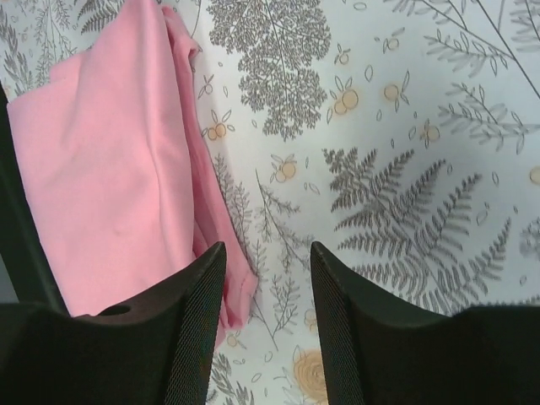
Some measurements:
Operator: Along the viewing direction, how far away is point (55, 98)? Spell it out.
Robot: twenty-eight centimetres
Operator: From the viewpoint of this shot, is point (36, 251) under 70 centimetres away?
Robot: yes
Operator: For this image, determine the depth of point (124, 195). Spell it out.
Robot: twenty-five centimetres
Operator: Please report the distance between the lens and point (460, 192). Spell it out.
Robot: eighteen centimetres
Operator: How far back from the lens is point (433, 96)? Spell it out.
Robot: eighteen centimetres
